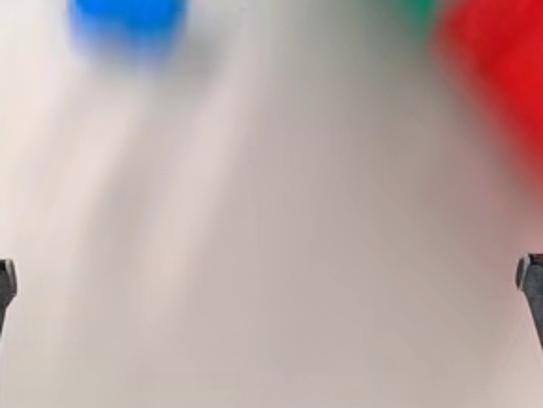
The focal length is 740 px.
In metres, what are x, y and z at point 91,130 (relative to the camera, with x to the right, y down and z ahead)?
(-0.054, -0.022, 0.221)

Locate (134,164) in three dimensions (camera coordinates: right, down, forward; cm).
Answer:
(-4.0, -1.1, 21.4)

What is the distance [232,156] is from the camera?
21.7 centimetres

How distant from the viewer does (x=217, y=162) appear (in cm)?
21.5

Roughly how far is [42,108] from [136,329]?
0.081 m

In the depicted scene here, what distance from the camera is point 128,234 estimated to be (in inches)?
7.95

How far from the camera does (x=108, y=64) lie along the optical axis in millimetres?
233

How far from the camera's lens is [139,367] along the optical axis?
17.8 centimetres

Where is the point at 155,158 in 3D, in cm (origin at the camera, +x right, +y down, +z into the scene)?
(-3.4, -1.3, 21.6)

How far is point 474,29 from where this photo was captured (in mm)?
186

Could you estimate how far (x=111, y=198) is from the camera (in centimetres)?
20.8

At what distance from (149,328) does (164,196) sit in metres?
0.041

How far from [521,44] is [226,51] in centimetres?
9.3

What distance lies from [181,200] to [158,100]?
0.120 feet

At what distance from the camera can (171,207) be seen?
207 mm

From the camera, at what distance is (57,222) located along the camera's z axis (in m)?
0.203
